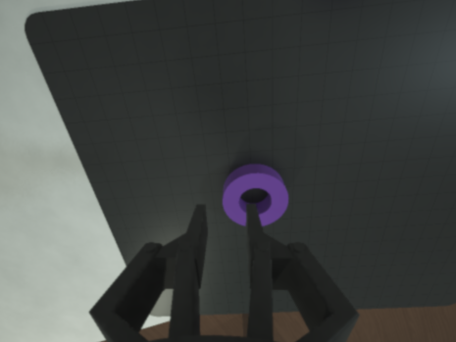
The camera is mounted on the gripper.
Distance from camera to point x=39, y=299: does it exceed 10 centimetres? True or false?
true

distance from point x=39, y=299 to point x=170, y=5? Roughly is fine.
43 centimetres

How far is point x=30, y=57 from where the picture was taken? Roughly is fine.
17 centimetres

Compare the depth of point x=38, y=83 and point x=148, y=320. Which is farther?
point x=148, y=320

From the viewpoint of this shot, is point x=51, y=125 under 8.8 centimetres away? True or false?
false

